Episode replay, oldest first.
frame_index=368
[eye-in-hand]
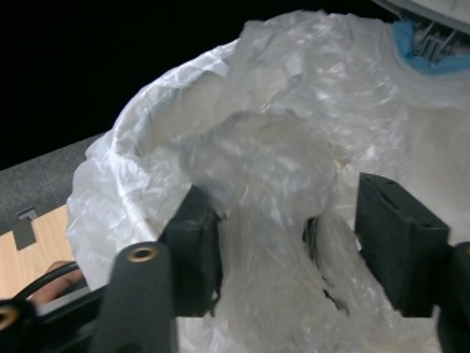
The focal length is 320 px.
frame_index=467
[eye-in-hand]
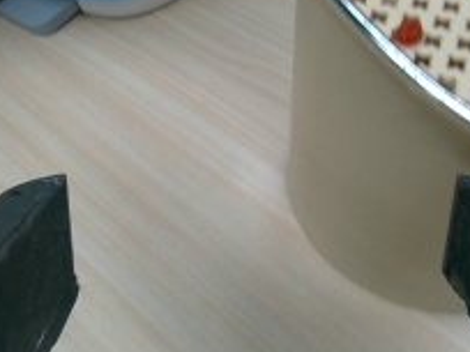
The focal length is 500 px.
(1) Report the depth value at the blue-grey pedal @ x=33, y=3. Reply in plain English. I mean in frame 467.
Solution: The distance between the lens and the blue-grey pedal @ x=33, y=3 is 33.0 centimetres.
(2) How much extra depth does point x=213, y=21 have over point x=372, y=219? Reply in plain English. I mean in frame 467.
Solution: Taking point x=372, y=219 as the reference, point x=213, y=21 is farther away by 14.8 centimetres.
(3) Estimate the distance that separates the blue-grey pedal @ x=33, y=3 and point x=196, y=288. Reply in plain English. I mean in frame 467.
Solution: The segment joining the blue-grey pedal @ x=33, y=3 and point x=196, y=288 has a length of 22.9 centimetres.
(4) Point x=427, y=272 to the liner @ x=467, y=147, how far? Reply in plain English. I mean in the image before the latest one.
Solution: The real-world distance between point x=427, y=272 and the liner @ x=467, y=147 is approximately 15.5 centimetres.
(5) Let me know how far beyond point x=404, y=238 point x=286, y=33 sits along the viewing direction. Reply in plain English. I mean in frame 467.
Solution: Compared with point x=404, y=238, point x=286, y=33 is farther from the lens by 14.6 centimetres.
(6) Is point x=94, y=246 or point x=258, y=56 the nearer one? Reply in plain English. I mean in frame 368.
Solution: Looking at point x=94, y=246 and point x=258, y=56, the camera sits closer to point x=94, y=246.
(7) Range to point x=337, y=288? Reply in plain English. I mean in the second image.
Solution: Point x=337, y=288 is at a depth of 23.3 centimetres.
